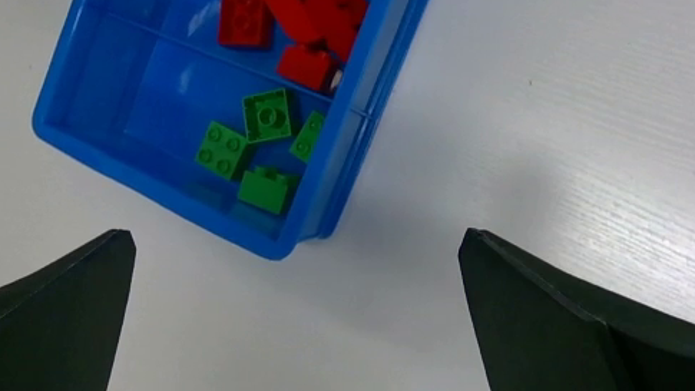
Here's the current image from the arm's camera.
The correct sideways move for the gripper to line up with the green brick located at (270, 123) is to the left.
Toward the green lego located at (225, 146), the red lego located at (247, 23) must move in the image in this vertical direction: down.
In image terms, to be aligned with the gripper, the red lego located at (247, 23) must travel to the right.
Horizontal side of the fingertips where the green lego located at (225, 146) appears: left
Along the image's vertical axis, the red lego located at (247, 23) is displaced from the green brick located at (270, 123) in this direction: up.
